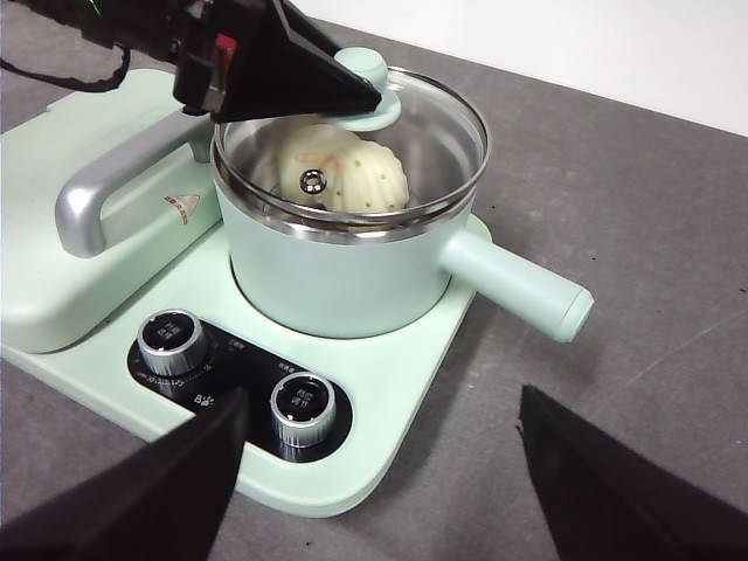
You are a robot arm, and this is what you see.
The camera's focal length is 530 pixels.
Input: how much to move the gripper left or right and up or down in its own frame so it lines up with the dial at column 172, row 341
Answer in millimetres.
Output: Left: 114 mm; down: 62 mm.
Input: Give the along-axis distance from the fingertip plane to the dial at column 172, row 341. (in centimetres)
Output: 14.9 cm.
